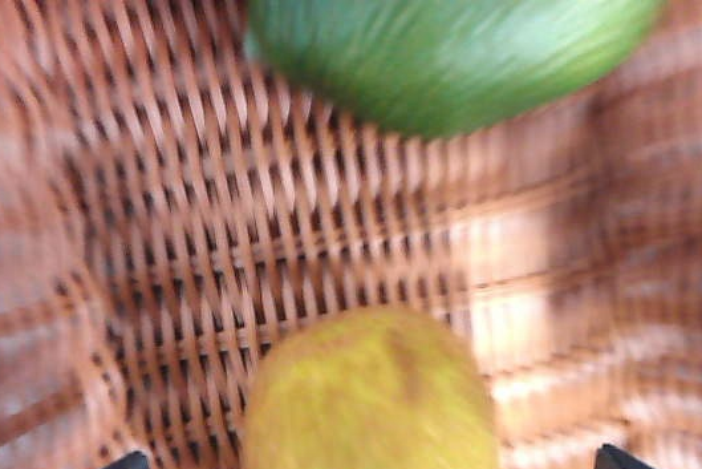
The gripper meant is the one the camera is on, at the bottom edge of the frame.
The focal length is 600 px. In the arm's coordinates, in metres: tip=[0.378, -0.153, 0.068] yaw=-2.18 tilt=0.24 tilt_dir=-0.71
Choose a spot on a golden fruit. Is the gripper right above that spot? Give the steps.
Golden fruit: at (372, 467)
Going straight down, the gripper lands at: (379, 464)
Offset right in the picture ≈ -0.002 m
Offset up in the picture ≈ 0.005 m
Picture right, in the arm's axes = (cos(yaw), sin(yaw)) = (cos(-2.18), sin(-2.18)) = (-0.572, -0.820)
Picture up, in the arm's axes = (-sin(yaw), cos(yaw)) = (0.820, -0.572)
Move = offset right · picture right + offset up · picture up = -0.002 · (-0.572, -0.820) + 0.005 · (0.820, -0.572) = (0.005, -0.001) m
Target = tip + move = (0.378, -0.153) + (0.005, -0.001) = (0.383, -0.154) m
Length of the move = √(0.005² + (-0.001)²) = 0.005 m
Lined up (within 0.02 m)? 0.005 < 0.02, so yes
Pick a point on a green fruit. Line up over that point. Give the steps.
Green fruit: at (451, 55)
Going straight down, the gripper lands at: (379, 464)
Offset right in the picture ≈ 0.012 m
Offset up in the picture ≈ 0.078 m
Picture right, in the arm's axes = (cos(yaw), sin(yaw)) = (cos(-2.18), sin(-2.18)) = (-0.572, -0.820)
Picture up, in the arm's axes = (-sin(yaw), cos(yaw)) = (0.820, -0.572)
Move = offset right · picture right + offset up · picture up = 0.012 · (-0.572, -0.820) + 0.078 · (0.820, -0.572) = (0.057, -0.054) m
Target = tip + move = (0.378, -0.153) + (0.057, -0.054) = (0.435, -0.207) m
Length of the move = √(0.057² + (-0.054)²) = 0.079 m
Lined up already (within 0.02 m)? 0.079 ≥ 0.02, so no
